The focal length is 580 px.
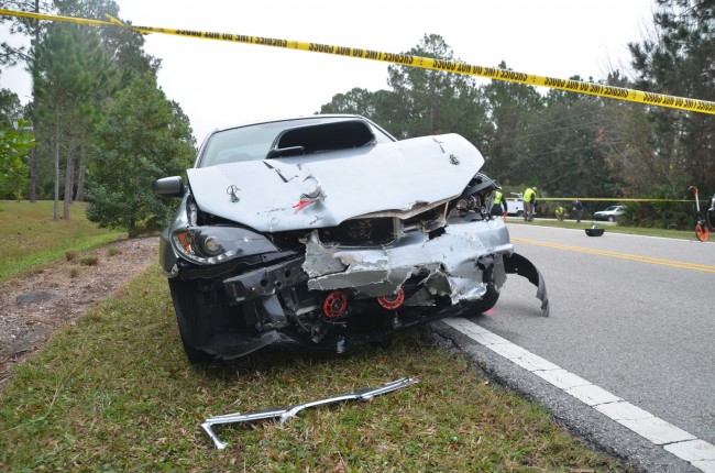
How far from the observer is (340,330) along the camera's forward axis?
3.22 meters

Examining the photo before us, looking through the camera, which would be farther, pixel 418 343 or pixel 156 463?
pixel 418 343

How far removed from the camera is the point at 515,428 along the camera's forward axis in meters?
2.45

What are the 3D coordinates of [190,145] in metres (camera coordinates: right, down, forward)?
(-5.58, -3.04, 19.34)

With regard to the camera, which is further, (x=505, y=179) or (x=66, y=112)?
(x=505, y=179)

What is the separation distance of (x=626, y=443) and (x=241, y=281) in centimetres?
180

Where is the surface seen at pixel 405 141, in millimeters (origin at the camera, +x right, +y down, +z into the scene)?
(334, -663, 4027)

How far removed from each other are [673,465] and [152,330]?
3578 mm

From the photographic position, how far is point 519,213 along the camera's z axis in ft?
134

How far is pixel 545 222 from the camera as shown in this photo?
2239 cm

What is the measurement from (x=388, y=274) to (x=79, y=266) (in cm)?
751

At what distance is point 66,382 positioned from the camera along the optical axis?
10.9 feet

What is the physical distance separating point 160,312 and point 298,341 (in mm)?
2466

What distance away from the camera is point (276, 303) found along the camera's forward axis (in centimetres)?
288

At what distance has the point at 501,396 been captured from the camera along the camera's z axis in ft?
9.24

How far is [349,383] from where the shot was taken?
301 cm

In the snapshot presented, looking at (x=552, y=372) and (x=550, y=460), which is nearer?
(x=550, y=460)

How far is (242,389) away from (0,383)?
1.64 m

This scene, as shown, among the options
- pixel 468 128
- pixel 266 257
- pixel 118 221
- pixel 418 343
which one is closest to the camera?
pixel 266 257

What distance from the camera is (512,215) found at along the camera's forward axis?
40.9 meters

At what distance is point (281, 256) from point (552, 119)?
60.9 m

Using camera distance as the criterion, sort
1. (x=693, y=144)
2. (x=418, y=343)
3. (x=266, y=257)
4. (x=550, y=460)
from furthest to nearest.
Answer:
(x=693, y=144)
(x=418, y=343)
(x=266, y=257)
(x=550, y=460)

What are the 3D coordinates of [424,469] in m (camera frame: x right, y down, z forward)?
(0.25, 0.87, 2.16)
